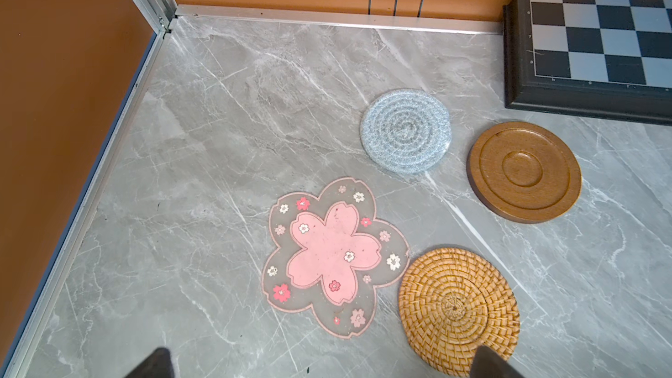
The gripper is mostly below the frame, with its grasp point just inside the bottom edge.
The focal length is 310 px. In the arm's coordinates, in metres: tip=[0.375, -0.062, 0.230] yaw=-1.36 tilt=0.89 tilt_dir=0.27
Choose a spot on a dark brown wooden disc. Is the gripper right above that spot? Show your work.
Dark brown wooden disc: at (523, 167)
Where the gripper would land: (335, 346)
Offset right in the picture ≈ 0.209 m
Offset up in the picture ≈ 0.164 m
Picture right, in the arm's axes = (cos(yaw), sin(yaw)) = (cos(-1.36), sin(-1.36)) = (0.209, -0.978)
Picture up, in the arm's axes = (-sin(yaw), cos(yaw)) = (0.978, 0.209)
Move = offset right · picture right + offset up · picture up = 0.209 · (0.209, -0.978) + 0.164 · (0.978, 0.209) = (0.204, -0.170) m
New position = tip + move = (0.375, -0.062) + (0.204, -0.170) = (0.579, -0.232) m
Length of the move = √(0.204² + (-0.170)²) = 0.266 m
Lined up (within 0.02 m)? 0.266 ≥ 0.02, so no
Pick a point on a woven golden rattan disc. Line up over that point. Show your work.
Woven golden rattan disc: at (459, 312)
Where the gripper would land: (335, 346)
Offset right in the picture ≈ 0.117 m
Offset up in the picture ≈ 0.027 m
Picture right, in the arm's axes = (cos(yaw), sin(yaw)) = (cos(-1.36), sin(-1.36)) = (0.209, -0.978)
Picture up, in the arm's axes = (-sin(yaw), cos(yaw)) = (0.978, 0.209)
Move = offset right · picture right + offset up · picture up = 0.117 · (0.209, -0.978) + 0.027 · (0.978, 0.209) = (0.051, -0.109) m
New position = tip + move = (0.375, -0.062) + (0.051, -0.109) = (0.426, -0.171) m
Length of the move = √(0.051² + (-0.109)²) = 0.120 m
Lined up before moving (within 0.02 m)? 0.120 ≥ 0.02, so no
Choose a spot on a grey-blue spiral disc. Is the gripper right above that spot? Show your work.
Grey-blue spiral disc: at (404, 125)
Where the gripper would land: (335, 346)
Offset right in the picture ≈ 0.088 m
Offset up in the picture ≈ 0.223 m
Picture right, in the arm's axes = (cos(yaw), sin(yaw)) = (cos(-1.36), sin(-1.36)) = (0.209, -0.978)
Picture up, in the arm's axes = (-sin(yaw), cos(yaw)) = (0.978, 0.209)
Move = offset right · picture right + offset up · picture up = 0.088 · (0.209, -0.978) + 0.223 · (0.978, 0.209) = (0.236, -0.039) m
New position = tip + move = (0.375, -0.062) + (0.236, -0.039) = (0.611, -0.101) m
Length of the move = √(0.236² + (-0.039)²) = 0.239 m
Lined up (within 0.02 m)? 0.239 ≥ 0.02, so no
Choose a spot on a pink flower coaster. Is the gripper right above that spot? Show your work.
Pink flower coaster: at (340, 255)
Where the gripper would land: (335, 346)
Offset right in the picture ≈ 0.007 m
Offset up in the picture ≈ 0.081 m
Picture right, in the arm's axes = (cos(yaw), sin(yaw)) = (cos(-1.36), sin(-1.36)) = (0.209, -0.978)
Picture up, in the arm's axes = (-sin(yaw), cos(yaw)) = (0.978, 0.209)
Move = offset right · picture right + offset up · picture up = 0.007 · (0.209, -0.978) + 0.081 · (0.978, 0.209) = (0.081, 0.010) m
New position = tip + move = (0.375, -0.062) + (0.081, 0.010) = (0.456, -0.052) m
Length of the move = √(0.081² + 0.010²) = 0.082 m
Lined up (within 0.02 m)? 0.082 ≥ 0.02, so no
